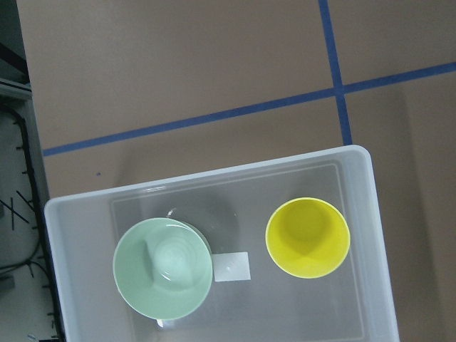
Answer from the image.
Holding which one near the lens would still let the robot see more of the scene, the mint-green bowl near (162, 261) or the small white label near (231, 267)?
Options: the mint-green bowl | the small white label
=> the small white label
Which way in the image would the yellow cup near (308, 233) need to slide to cover the small white label near (231, 267), left or right?
Options: right | left
=> left
Shooting from very close at one fixed distance, which of the small white label near (231, 267) or the mint-green bowl near (162, 261) would need fewer photos stitched together to cover all of it?
Options: the small white label | the mint-green bowl
=> the small white label
If you cut the photo vertically between the yellow cup near (308, 233) and the small white label near (231, 267), would the small white label near (231, 267) be on the left-hand piece?
Options: no | yes
=> yes
